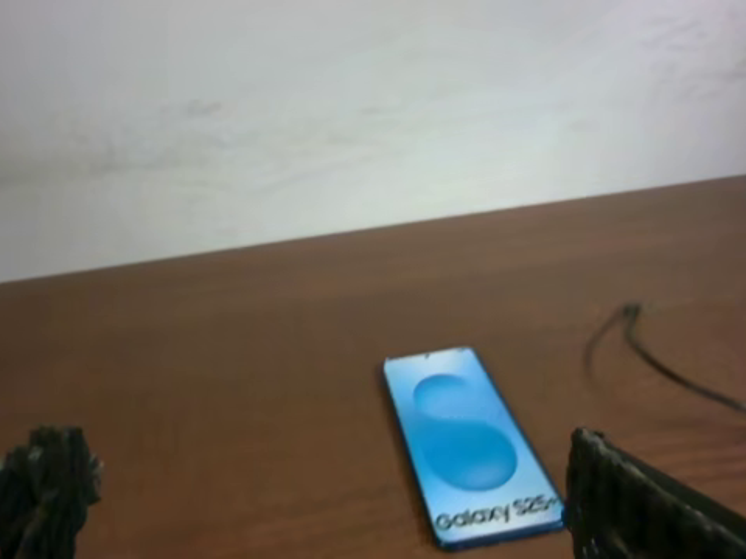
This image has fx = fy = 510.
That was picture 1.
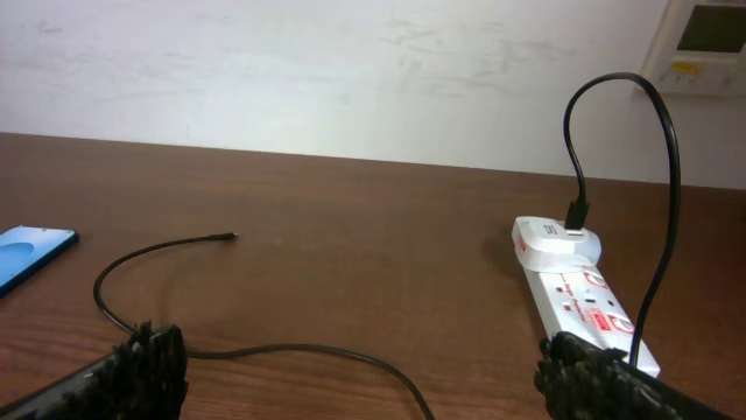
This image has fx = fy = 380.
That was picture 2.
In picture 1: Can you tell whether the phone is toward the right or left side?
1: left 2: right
2
